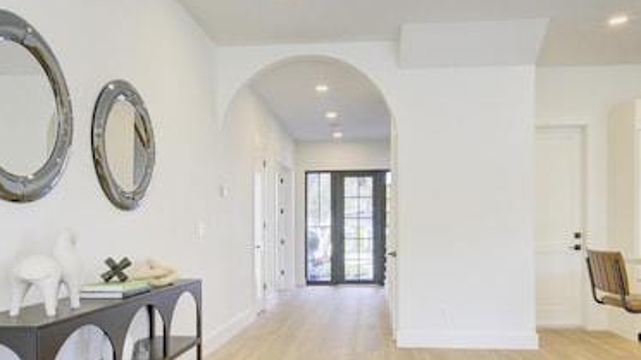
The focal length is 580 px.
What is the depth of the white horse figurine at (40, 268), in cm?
211.7
